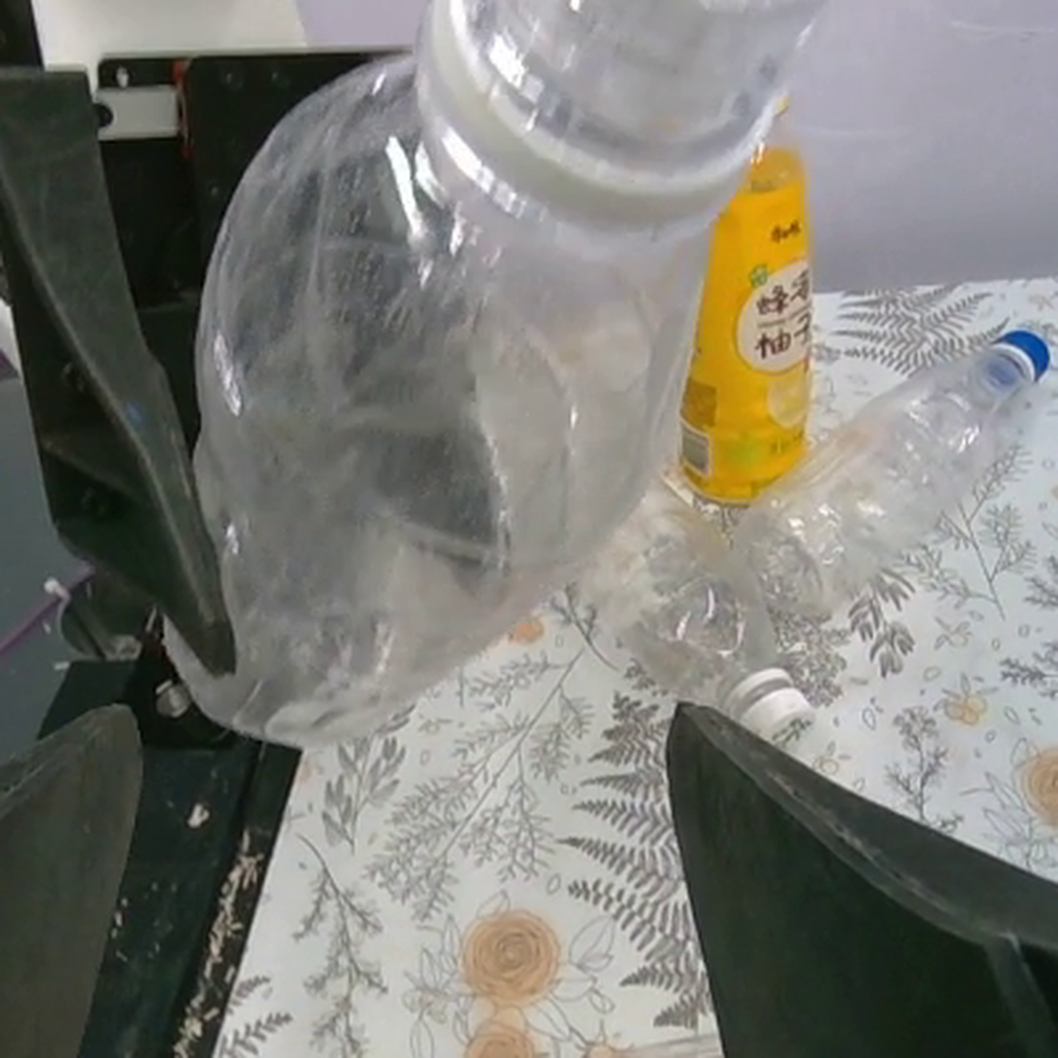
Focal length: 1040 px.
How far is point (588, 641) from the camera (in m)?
0.519
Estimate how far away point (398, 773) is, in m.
0.488
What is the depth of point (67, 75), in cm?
19.9
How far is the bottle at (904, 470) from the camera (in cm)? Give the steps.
Actual size ≈ 6.5 cm
Edges: (858, 415), (942, 514)
Apparent size = √((942 − 858)² + (514 − 415)²) = 130 px
Distance = focal length × actual size / apparent size = 1040 × 6.5 / 130 = 52.0 cm
